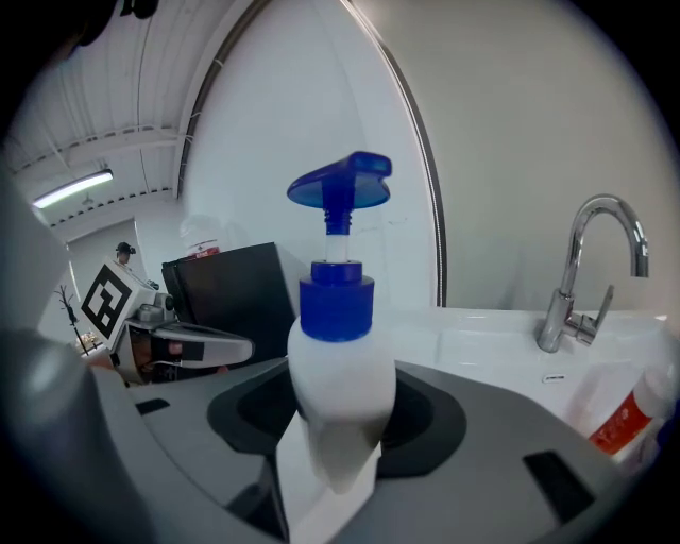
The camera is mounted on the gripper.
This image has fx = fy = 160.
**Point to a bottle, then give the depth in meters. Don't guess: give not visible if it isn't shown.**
(333, 356), 0.06 metres

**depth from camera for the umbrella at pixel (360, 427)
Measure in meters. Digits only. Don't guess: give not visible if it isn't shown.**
not visible

